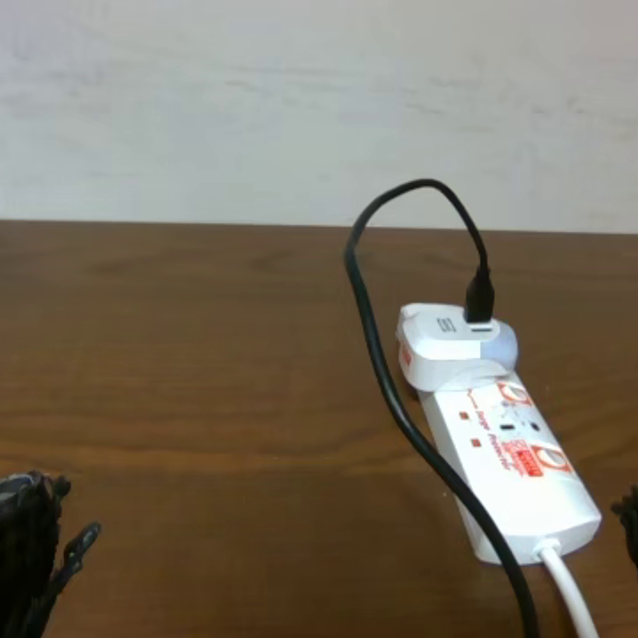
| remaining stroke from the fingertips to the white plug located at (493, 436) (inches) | 7.4 |
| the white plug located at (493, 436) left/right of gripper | right |
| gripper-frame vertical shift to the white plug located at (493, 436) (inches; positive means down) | 4.7 |
